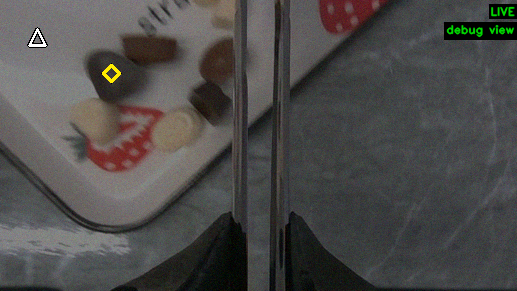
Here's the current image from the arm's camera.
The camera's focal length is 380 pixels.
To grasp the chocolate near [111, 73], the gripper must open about 0.03 metres.
